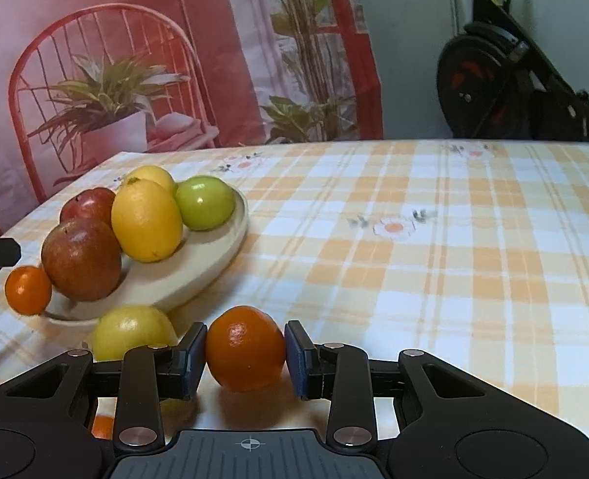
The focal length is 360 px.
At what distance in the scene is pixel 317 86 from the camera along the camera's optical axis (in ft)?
2.86

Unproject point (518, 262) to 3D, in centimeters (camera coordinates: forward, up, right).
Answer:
(20.3, -1.4, 14.5)

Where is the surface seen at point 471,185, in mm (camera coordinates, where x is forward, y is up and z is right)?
(292, 47, 157)

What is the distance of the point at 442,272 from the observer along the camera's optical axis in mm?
213

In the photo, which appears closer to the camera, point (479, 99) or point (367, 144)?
point (367, 144)

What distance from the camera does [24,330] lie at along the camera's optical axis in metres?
0.24

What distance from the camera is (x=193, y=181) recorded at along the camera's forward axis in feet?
0.94

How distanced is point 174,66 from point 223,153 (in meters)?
0.34

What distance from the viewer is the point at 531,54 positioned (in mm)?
829

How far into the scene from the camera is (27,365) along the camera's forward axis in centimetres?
20.2

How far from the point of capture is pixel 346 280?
226 mm

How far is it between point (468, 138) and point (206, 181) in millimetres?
1273

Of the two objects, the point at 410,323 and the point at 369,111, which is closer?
the point at 410,323

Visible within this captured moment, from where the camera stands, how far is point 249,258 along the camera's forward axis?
0.27 metres

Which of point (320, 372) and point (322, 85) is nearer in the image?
point (320, 372)

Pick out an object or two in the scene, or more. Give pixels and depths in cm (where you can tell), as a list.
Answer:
- plate [209, 264]
- orange [246, 348]: 12.9 cm
- bench [458, 274]: 20.8 cm

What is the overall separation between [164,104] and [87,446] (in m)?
0.76

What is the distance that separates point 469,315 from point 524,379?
1.98 inches
